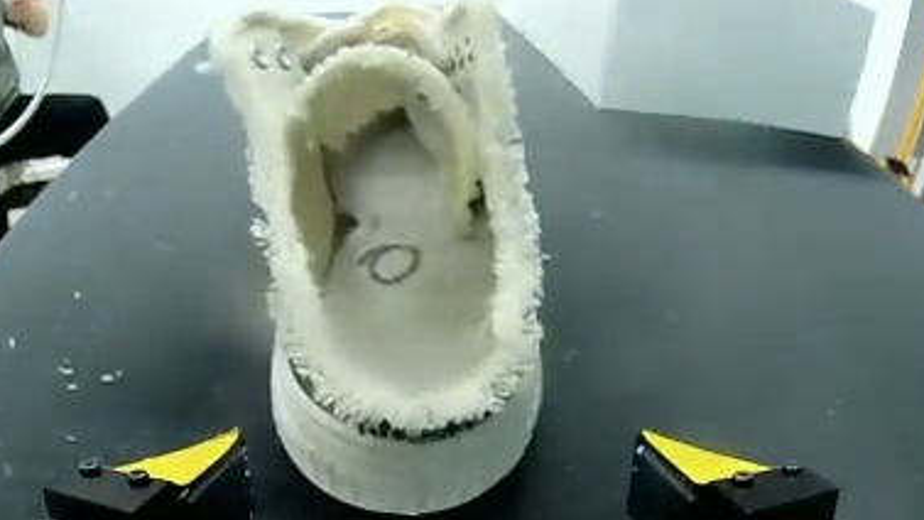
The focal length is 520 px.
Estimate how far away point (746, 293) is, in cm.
20.2
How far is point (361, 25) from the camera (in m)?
0.207
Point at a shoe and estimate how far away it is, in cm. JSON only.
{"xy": [403, 430], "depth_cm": 9.8}
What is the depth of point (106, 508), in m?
0.060
